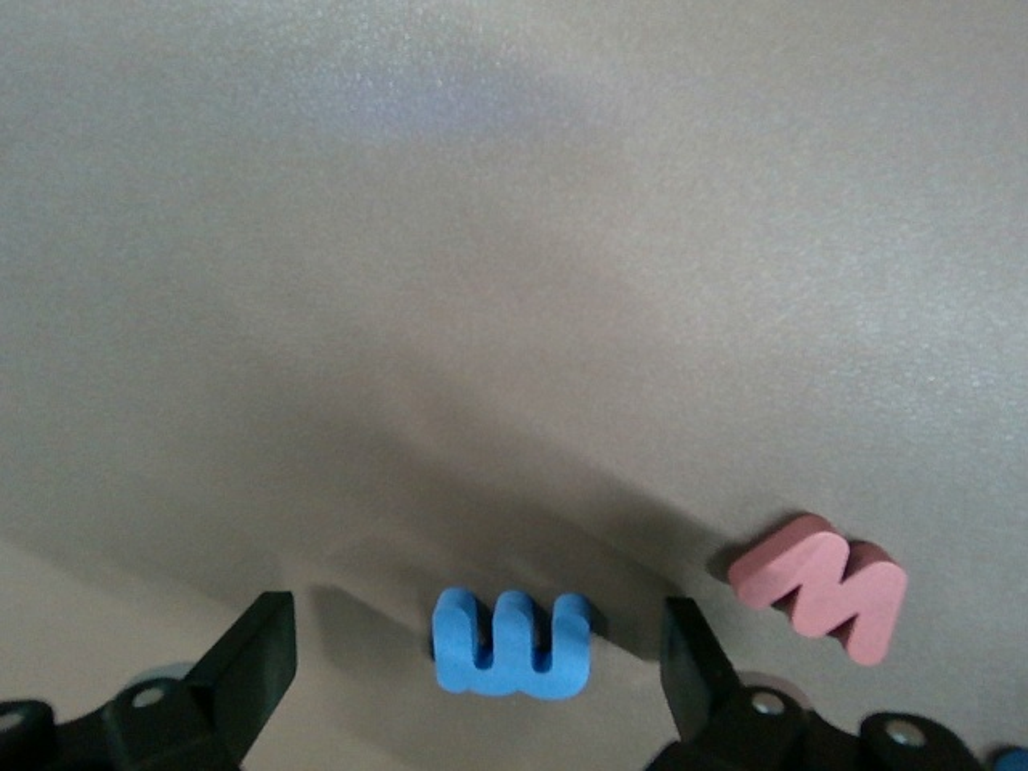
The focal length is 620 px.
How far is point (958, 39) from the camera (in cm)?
10.9
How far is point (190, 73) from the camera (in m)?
0.125
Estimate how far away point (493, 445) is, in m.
0.139
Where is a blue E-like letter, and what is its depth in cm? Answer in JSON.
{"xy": [511, 644], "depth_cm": 14.4}
